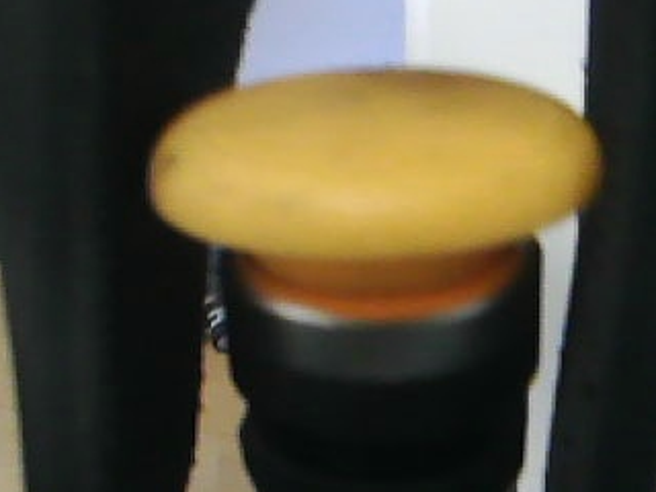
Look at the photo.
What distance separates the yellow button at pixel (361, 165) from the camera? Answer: The depth is 3.2 inches.
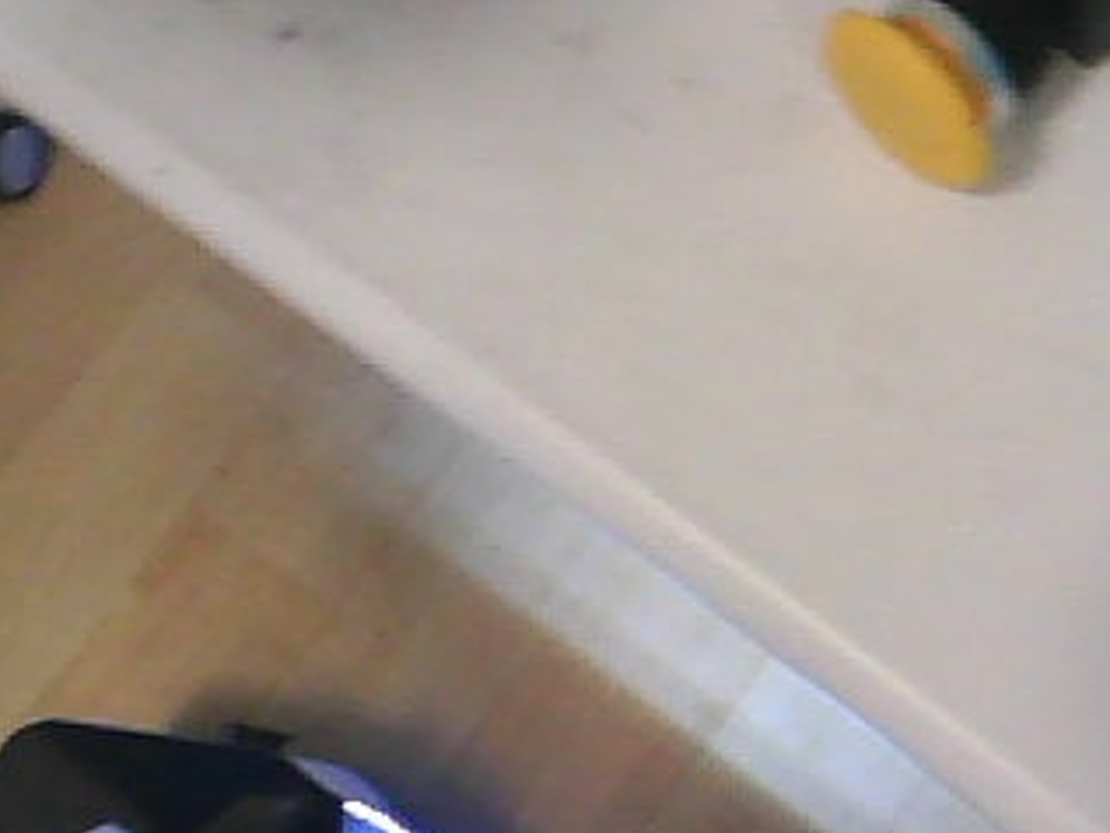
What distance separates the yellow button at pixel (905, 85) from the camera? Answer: The depth is 12.1 inches.
